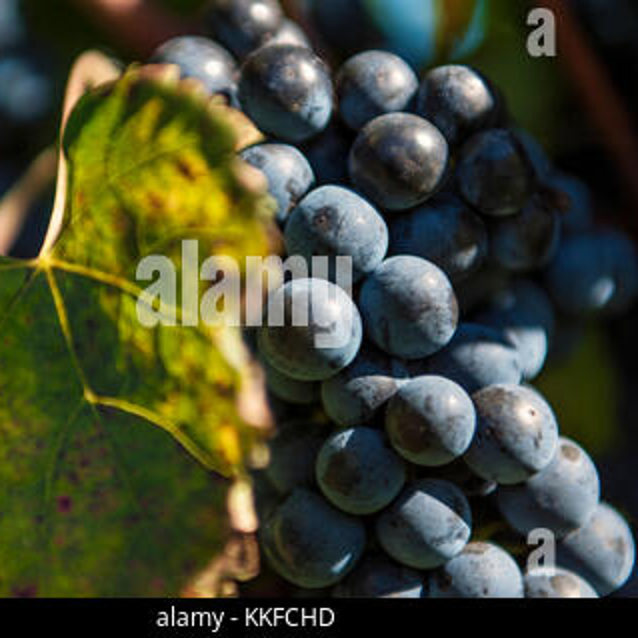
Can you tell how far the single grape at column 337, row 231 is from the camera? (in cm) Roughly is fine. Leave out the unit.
20

